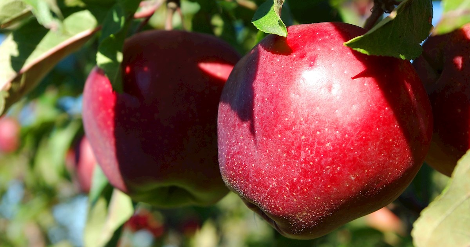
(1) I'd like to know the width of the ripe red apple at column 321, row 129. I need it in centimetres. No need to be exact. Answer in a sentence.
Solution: It's about 8cm across.
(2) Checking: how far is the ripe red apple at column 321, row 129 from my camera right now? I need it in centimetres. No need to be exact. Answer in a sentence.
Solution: The camera is 25cm from the ripe red apple at column 321, row 129.
